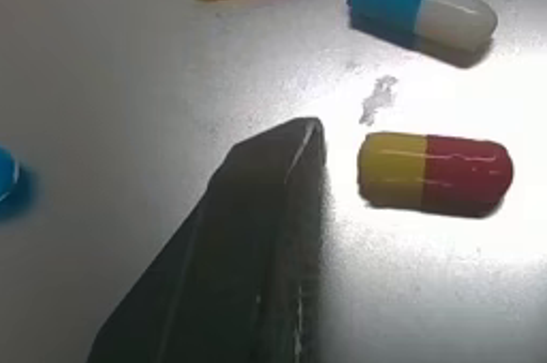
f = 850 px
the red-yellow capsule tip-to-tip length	0.018 m.
